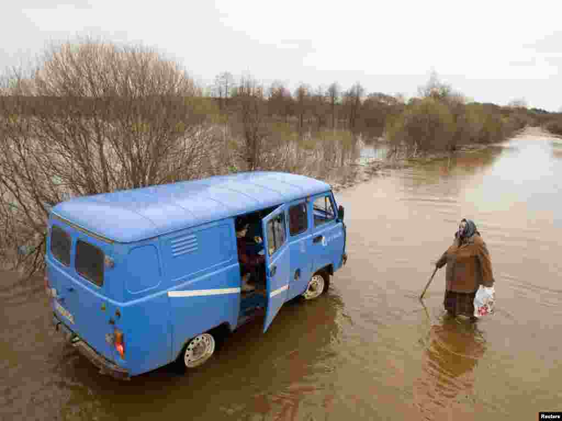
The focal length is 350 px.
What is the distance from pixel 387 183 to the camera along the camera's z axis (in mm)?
22406

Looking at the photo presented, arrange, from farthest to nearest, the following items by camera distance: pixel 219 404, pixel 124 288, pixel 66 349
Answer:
pixel 66 349, pixel 219 404, pixel 124 288

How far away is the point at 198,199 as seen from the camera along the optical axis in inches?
206

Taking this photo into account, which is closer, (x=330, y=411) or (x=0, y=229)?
(x=330, y=411)

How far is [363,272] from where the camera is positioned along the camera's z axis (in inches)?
362

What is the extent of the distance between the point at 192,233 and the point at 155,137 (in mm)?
7376

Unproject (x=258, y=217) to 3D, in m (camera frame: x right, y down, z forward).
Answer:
(-0.39, 0.12, 6.14)

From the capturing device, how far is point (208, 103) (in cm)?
1359

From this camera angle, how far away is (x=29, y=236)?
9.09 m

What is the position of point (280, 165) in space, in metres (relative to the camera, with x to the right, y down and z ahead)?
(-0.01, -2.34, 18.41)

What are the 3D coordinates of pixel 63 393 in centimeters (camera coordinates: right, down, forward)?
(-297, 249, 480)

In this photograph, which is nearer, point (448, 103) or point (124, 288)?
point (124, 288)

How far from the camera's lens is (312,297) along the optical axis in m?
7.66

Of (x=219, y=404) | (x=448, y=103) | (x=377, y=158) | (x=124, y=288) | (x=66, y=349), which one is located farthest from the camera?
(x=448, y=103)

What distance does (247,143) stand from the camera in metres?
17.0

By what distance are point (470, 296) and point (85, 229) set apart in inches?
264

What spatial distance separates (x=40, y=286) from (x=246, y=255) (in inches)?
202

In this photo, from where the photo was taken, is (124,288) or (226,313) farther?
(226,313)

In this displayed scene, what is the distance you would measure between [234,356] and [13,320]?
4.22m

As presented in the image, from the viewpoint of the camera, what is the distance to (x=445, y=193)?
775 inches

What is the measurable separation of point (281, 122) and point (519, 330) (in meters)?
15.9

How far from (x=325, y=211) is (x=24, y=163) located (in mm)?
7517

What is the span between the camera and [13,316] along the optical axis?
6.59 metres
